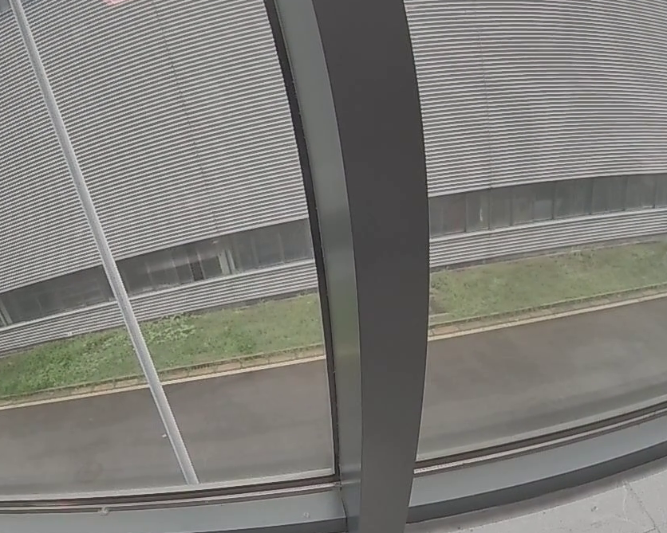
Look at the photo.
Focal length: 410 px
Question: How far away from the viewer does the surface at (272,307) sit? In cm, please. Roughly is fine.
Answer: 53

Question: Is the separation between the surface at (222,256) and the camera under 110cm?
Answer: Yes.

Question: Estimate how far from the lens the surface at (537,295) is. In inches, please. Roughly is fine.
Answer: 25

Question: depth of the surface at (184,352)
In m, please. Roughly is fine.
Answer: 0.53

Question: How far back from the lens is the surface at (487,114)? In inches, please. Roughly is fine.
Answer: 20

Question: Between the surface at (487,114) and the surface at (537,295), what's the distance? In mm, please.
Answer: 265

